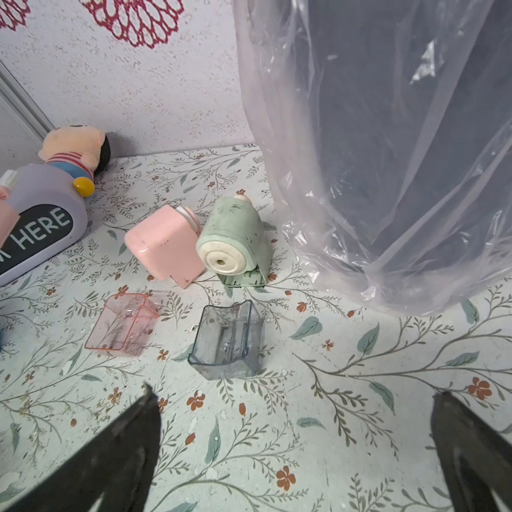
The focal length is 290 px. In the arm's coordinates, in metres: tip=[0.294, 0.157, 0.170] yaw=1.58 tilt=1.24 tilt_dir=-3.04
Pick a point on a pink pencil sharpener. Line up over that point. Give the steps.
Pink pencil sharpener: pixel (161, 240)
Where the gripper would land: (354, 487)
Error right in the image ≈ -0.177 m
Error up in the image ≈ 0.195 m
Image right, in the arm's axes = (cos(yaw), sin(yaw)) = (cos(1.58), sin(1.58)) = (-0.009, 1.000)
Image up, in the arm's axes = (-sin(yaw), cos(yaw)) = (-1.000, -0.009)
Move = error right × image right + error up × image up = -0.177 × (-0.009, 1.000) + 0.195 × (-1.000, -0.009) = (-0.193, -0.179) m
Goal = tip + move = (0.294, 0.157) + (-0.193, -0.179) = (0.101, -0.022) m
Length of the move = √((-0.193)² + (-0.179)²) = 0.263 m
Lined up before moving (within 0.02 m)? 0.263 ≥ 0.02, so no
